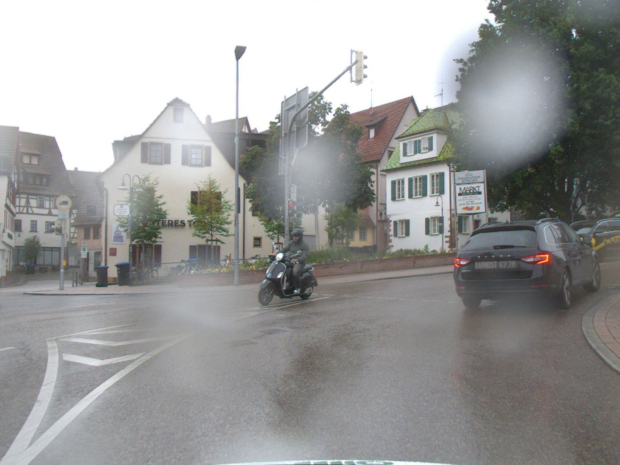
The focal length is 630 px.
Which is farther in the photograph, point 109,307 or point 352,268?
point 352,268

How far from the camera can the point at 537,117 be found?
29794 millimetres

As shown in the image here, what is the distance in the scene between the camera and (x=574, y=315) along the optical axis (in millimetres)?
9735

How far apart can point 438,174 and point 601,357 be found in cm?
4378

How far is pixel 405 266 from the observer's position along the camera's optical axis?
25.1 metres

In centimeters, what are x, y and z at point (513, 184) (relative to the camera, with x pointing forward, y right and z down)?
(3225, 1050, -237)

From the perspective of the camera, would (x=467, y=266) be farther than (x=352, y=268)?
No

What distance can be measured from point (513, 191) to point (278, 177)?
13877mm

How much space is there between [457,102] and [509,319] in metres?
27.3

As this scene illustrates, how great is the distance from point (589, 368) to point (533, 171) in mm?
30606

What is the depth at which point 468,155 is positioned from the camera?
107ft

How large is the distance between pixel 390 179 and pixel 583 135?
2552cm

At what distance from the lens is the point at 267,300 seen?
47.1 ft

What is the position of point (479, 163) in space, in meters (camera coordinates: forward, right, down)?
(32.23, 8.74, -3.39)

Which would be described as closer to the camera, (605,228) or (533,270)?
(533,270)

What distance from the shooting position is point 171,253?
129ft

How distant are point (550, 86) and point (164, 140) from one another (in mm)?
22927

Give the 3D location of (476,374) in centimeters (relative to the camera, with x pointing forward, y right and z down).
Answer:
(1004, 266, 218)

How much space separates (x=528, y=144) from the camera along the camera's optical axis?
30.1 m

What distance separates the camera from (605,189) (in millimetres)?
30355

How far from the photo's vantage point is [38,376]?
22.1 feet

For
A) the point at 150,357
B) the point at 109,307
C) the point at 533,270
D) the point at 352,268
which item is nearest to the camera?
the point at 150,357

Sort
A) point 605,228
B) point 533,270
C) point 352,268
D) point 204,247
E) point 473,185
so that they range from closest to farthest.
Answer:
point 533,270, point 605,228, point 352,268, point 473,185, point 204,247
